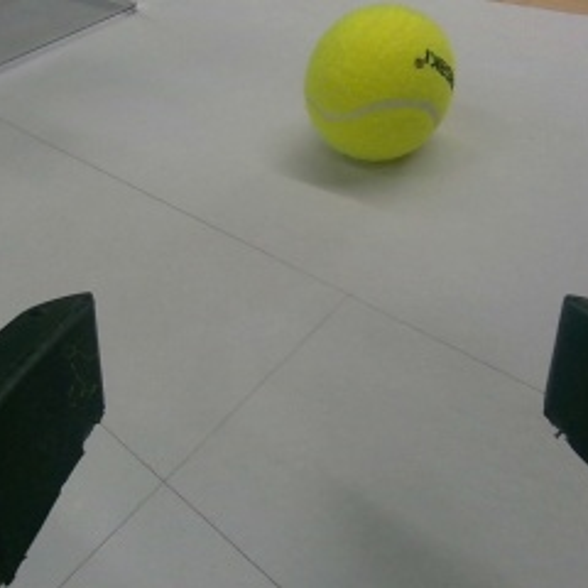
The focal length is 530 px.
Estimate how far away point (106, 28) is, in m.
0.425
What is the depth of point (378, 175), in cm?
25.1
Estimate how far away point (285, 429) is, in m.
0.164
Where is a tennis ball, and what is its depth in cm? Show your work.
Location: (380, 69)
Opposite edges: (315, 49), (444, 114)
Size in pixels = √((444 − 315)² + (114 − 49)²) = 144 px
True size ≈ 6.2 cm
Depth = focal length × true size / size in pixels = 530 × 6.2 / 144 = 22.8 cm
